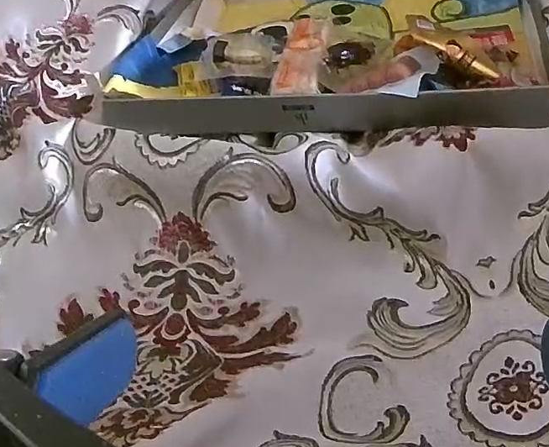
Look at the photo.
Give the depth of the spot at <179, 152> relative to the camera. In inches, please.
About 15.8 in from the camera.
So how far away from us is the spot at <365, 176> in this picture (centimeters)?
I'd estimate 38.3 cm.
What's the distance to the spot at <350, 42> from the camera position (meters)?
0.491 m.
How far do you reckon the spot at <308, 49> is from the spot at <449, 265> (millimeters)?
Somewhere around 213 mm.
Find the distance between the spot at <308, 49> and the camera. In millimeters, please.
Maybe 486 mm.
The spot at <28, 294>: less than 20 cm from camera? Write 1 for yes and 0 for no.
0
